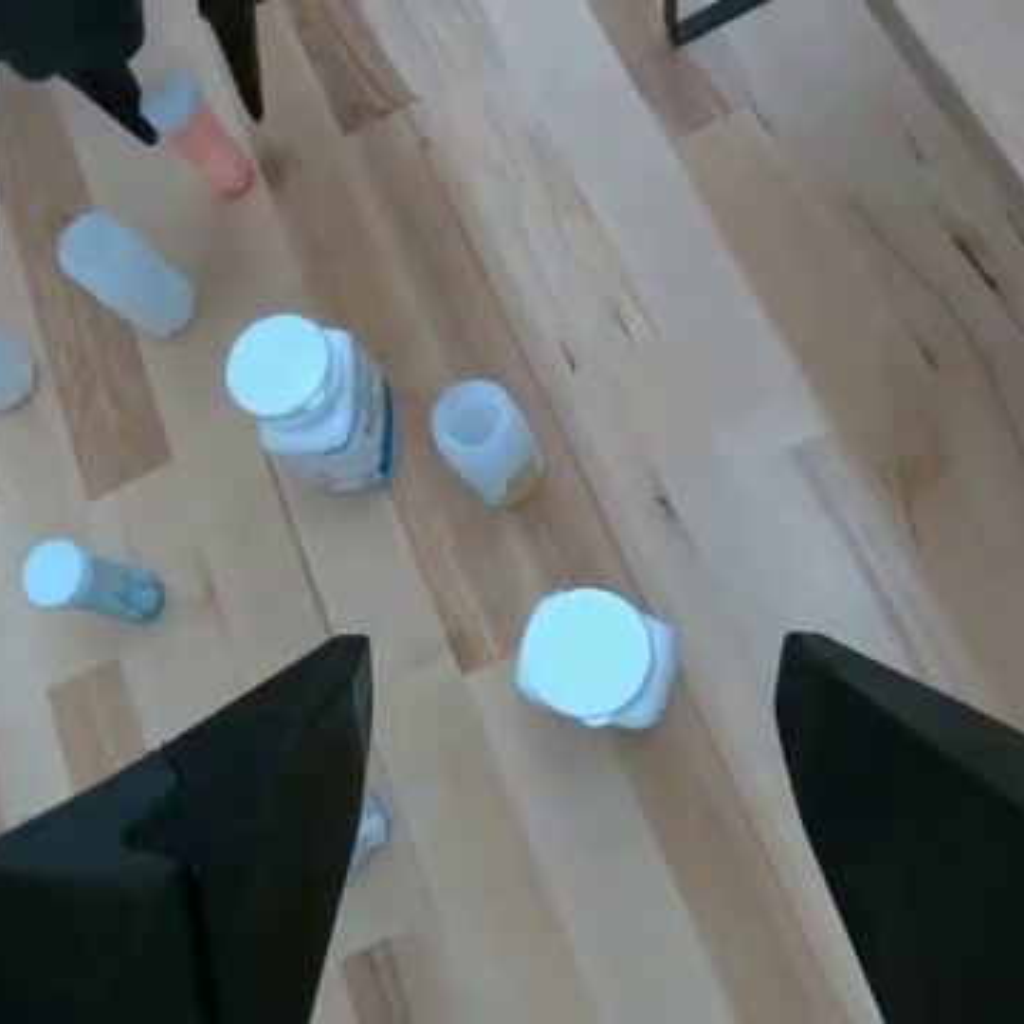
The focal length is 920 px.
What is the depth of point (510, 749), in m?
0.361
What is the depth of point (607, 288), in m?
0.399
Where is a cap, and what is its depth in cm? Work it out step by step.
Position in the image: (587, 652)
Edge pixels: (558, 710), (615, 596)
Size in the image = √((615 − 558)² + (710 − 596)²) = 127 px
Real size ≈ 3.9 cm
Distance from the camera = focal length × real size ÷ size in the image = 920 × 3.9 ÷ 127 = 28.3 cm
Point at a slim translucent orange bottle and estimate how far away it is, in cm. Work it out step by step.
Position in the image: (189, 126)
Edge pixels: (159, 86), (248, 190)
Size in the image = √((248 − 159)² + (190 − 86)²) = 137 px
Real size ≈ 6.2 cm
Distance from the camera = focal length × real size ÷ size in the image = 920 × 6.2 ÷ 137 = 41.6 cm
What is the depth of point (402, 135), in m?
0.440
